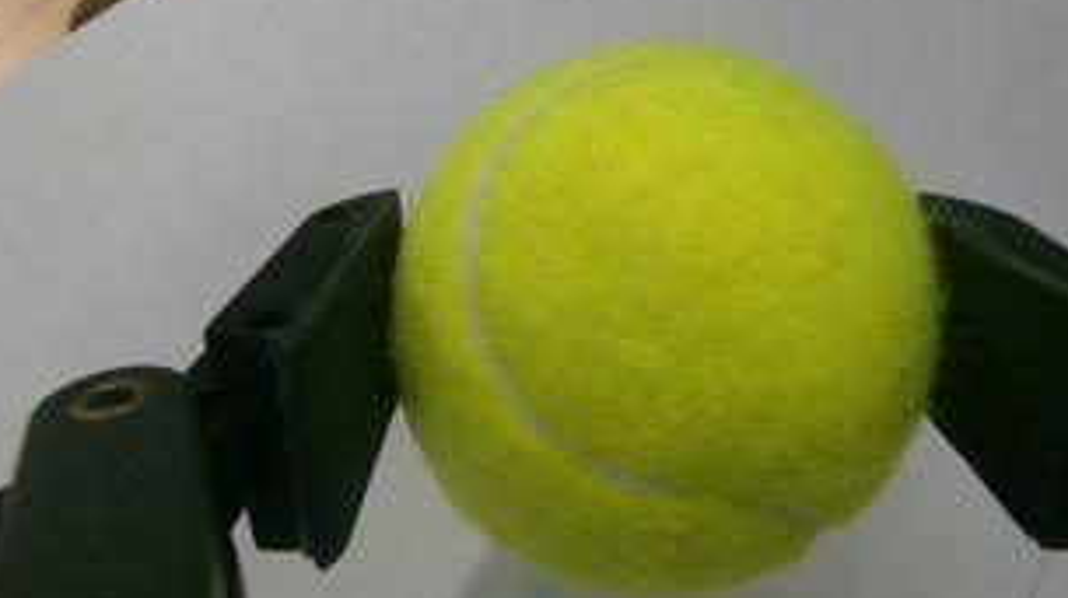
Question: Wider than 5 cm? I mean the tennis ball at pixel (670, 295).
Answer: Yes

